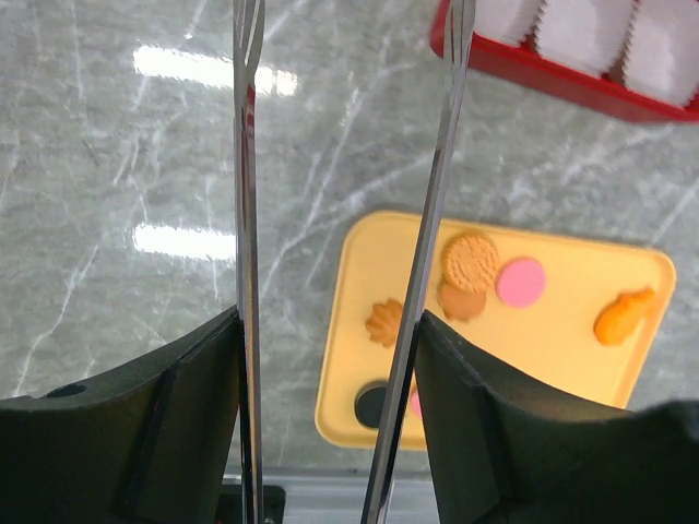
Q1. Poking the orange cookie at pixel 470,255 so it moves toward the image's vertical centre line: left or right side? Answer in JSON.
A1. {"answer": "right"}

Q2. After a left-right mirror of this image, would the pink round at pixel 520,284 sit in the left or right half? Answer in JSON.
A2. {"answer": "left"}

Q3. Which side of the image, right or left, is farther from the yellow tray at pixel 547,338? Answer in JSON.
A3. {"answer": "left"}

